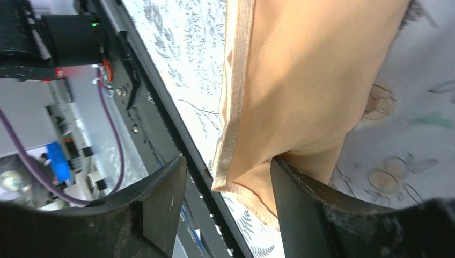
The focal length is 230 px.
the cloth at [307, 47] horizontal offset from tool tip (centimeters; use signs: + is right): 3.4
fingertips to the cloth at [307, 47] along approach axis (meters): 0.010
